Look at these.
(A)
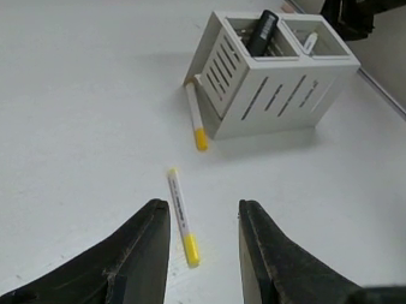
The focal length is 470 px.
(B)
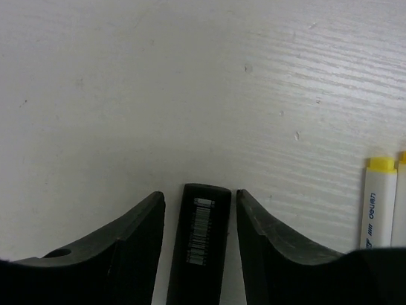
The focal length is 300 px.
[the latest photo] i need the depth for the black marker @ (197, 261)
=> 137 millimeters.
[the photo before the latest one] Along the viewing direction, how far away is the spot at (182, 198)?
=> 544 millimeters.
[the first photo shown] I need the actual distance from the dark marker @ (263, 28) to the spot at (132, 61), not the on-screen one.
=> 197 millimeters.
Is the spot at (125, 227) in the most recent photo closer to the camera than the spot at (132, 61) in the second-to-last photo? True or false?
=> True.
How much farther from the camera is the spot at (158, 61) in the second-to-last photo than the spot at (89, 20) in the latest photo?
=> 541 millimeters.
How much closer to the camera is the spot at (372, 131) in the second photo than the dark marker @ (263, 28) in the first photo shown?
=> 457 millimeters.
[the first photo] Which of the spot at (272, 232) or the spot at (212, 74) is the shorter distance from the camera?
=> The spot at (272, 232).
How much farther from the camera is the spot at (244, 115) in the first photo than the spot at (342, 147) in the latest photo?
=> 466 millimeters.
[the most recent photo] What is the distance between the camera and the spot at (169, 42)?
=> 150 millimeters.
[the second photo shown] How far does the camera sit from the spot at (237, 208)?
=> 115 millimeters.
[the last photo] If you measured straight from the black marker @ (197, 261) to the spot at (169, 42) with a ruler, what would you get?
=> 109 millimeters.
